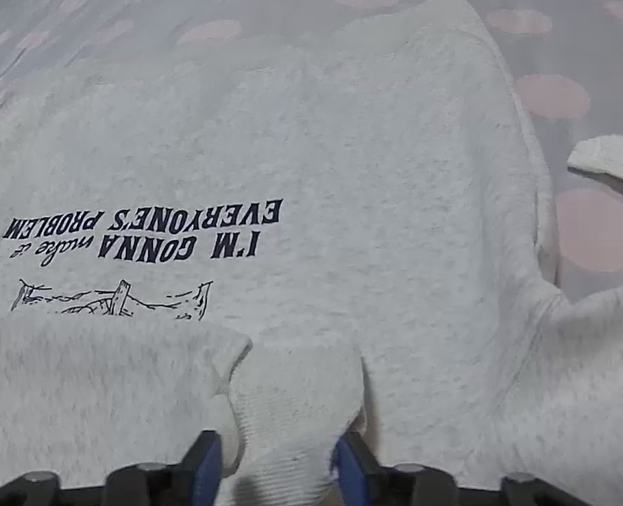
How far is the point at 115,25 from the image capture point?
2.048ft

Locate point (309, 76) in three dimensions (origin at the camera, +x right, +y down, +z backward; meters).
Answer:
(0.000, -0.156, -0.432)

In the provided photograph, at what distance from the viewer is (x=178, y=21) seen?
0.58 metres

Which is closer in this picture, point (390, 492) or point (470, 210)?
point (390, 492)

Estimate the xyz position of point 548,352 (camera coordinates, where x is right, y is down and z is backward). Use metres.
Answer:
(0.093, 0.036, -0.182)

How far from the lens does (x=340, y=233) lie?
29.4 cm

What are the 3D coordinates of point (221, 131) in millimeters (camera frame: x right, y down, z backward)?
(-69, -96, -388)

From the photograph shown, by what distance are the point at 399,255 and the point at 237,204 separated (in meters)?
0.11

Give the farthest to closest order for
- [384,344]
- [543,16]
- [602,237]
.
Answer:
1. [543,16]
2. [602,237]
3. [384,344]

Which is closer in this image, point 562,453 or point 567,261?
point 562,453

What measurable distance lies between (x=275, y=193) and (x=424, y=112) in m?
0.13

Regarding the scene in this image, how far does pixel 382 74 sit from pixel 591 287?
248 mm

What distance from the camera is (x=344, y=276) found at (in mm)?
273

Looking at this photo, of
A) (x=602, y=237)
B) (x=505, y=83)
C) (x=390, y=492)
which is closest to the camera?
(x=390, y=492)

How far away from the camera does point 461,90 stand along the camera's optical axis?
353 mm

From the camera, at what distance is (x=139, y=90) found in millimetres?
462

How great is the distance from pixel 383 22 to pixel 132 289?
1.113ft

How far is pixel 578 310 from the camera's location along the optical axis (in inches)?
6.91

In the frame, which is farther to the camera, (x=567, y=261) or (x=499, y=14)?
(x=499, y=14)

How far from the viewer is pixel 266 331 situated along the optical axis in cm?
25.7

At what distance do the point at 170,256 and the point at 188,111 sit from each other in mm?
170

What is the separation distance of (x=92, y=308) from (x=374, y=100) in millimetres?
258

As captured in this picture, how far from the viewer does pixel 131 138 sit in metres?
0.40
